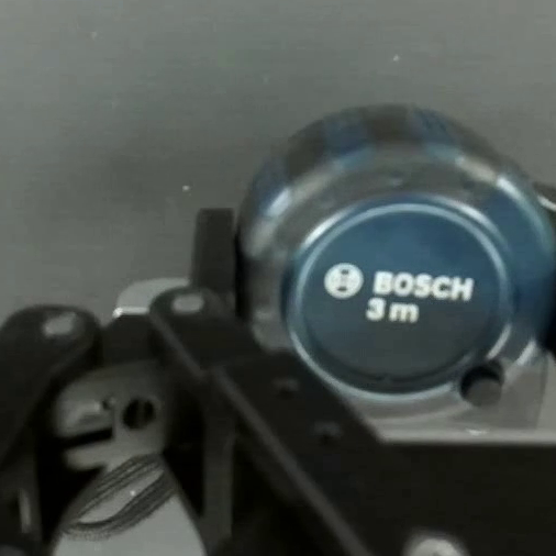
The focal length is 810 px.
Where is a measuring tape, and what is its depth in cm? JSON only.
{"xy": [400, 267], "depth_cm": 14.4}
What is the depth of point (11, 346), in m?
0.11
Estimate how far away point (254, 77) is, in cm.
21.5
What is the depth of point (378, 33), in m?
0.21
